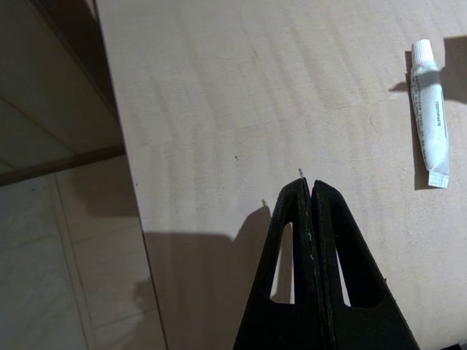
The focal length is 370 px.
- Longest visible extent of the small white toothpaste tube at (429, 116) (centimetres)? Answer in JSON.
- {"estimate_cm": 7.6}
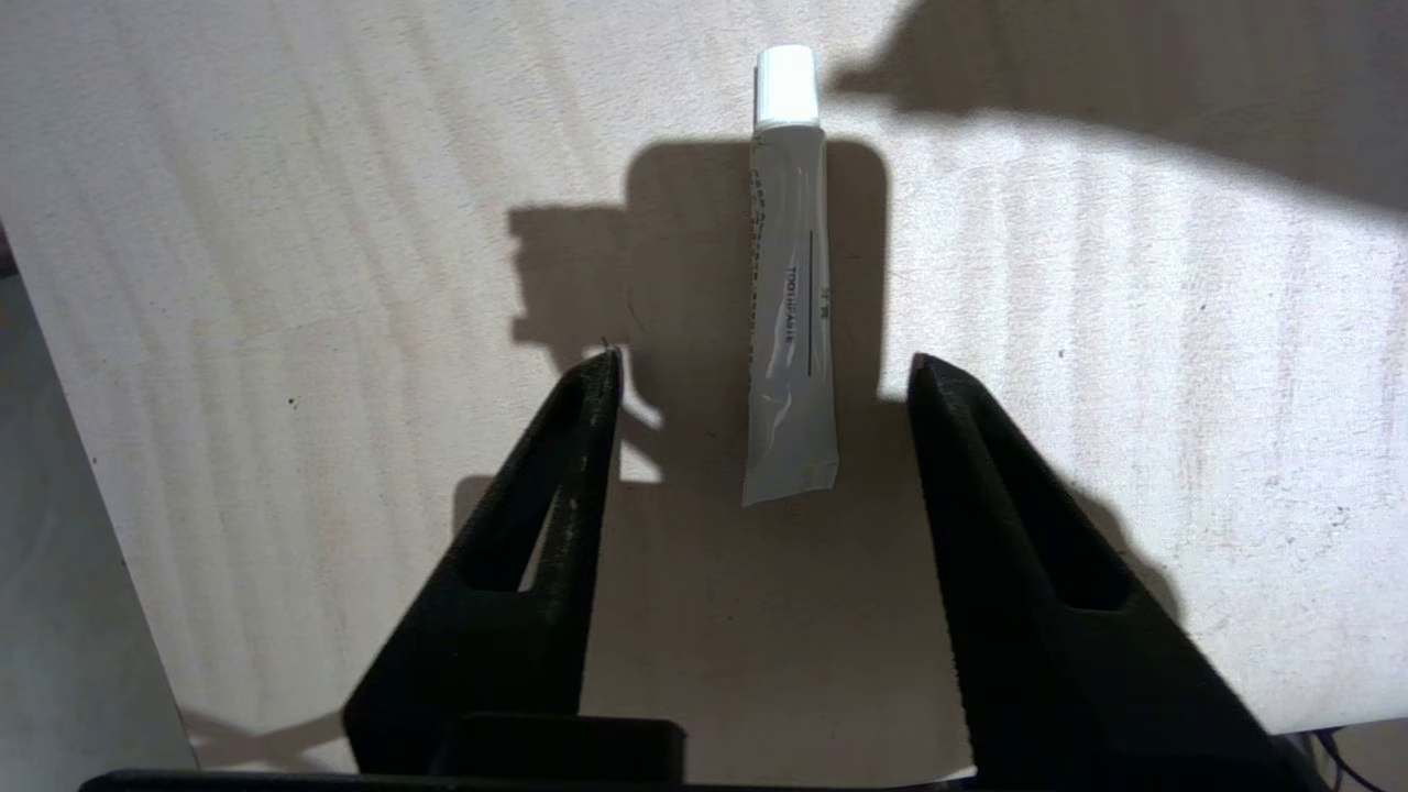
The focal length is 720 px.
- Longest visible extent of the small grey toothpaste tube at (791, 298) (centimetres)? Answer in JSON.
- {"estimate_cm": 7.5}
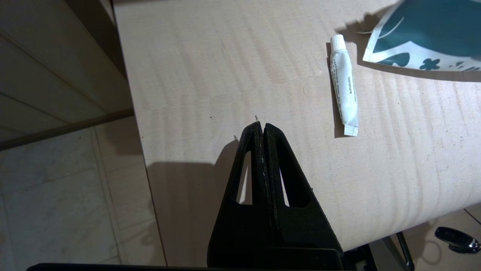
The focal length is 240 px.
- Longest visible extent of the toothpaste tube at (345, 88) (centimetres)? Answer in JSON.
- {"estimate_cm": 7.5}
